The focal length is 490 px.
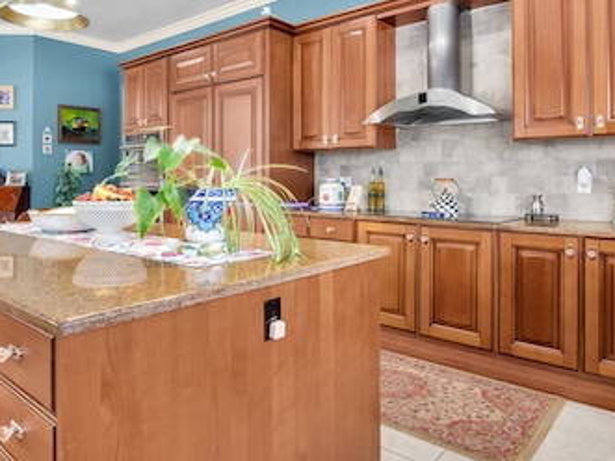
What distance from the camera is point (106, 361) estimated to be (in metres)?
0.94

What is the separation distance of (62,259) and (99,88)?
17.4 ft

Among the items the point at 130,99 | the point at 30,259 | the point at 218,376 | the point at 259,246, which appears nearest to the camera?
the point at 218,376

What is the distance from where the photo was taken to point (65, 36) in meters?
5.43

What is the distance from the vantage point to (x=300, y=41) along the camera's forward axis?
3.85m

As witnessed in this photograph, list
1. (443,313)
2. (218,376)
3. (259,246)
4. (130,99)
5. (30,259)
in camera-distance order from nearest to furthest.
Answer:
(218,376), (30,259), (259,246), (443,313), (130,99)

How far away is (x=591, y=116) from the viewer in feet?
8.86

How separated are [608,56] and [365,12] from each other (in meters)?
1.55

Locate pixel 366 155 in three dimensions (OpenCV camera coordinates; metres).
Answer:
(0.45, -0.61, 3.91)

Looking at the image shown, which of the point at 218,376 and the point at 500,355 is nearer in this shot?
the point at 218,376

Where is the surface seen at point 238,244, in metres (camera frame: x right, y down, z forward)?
(-0.24, 0.04, 1.63)

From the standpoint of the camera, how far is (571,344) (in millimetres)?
2681

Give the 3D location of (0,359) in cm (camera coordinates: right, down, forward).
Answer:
(-66, 27, 102)

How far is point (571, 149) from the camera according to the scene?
10.1 feet

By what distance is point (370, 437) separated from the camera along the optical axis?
1.84 m

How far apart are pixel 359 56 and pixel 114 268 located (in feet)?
9.14

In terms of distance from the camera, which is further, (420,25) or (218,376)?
(420,25)

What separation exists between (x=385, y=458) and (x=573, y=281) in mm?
1289

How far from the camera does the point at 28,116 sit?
531 cm

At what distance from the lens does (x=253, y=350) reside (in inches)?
50.5

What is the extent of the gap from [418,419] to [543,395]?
30.0 inches

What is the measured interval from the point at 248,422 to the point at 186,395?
9.3 inches

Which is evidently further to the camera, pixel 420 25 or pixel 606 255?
pixel 420 25
